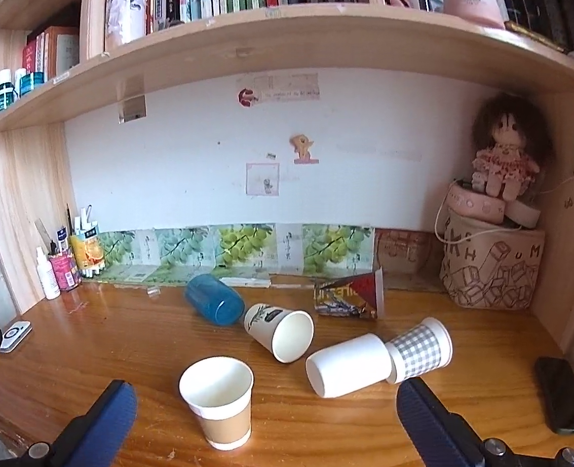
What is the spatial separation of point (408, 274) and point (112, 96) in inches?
30.02

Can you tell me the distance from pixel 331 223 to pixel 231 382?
1.442ft

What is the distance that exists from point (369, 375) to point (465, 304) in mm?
311

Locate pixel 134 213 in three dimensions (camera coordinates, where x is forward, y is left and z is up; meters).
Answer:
(0.731, 0.385, 0.062)

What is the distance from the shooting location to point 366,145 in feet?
1.985

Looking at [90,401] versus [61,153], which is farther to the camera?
[61,153]

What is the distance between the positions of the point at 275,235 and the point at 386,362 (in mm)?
412

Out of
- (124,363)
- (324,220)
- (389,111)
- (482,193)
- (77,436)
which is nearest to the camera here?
(77,436)

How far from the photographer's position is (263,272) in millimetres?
689

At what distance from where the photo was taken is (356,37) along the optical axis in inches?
14.28

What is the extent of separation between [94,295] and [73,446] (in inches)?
26.78

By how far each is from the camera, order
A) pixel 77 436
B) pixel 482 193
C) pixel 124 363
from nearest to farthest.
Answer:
pixel 77 436 < pixel 124 363 < pixel 482 193

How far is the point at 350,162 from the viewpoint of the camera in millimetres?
621

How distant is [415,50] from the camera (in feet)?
1.280

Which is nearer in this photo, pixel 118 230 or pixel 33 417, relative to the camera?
pixel 33 417

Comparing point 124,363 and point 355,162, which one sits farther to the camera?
point 355,162

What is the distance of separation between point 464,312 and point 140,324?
597mm

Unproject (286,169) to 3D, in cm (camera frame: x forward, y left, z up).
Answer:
(64.6, 0.0, 13.5)

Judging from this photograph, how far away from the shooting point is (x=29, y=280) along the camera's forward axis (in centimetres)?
57.2

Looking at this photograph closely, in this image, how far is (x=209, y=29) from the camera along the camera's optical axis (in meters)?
0.310

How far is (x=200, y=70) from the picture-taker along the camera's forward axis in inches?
20.46

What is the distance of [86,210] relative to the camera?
75.0 centimetres

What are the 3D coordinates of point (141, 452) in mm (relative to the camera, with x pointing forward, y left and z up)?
(251, 159, -231)
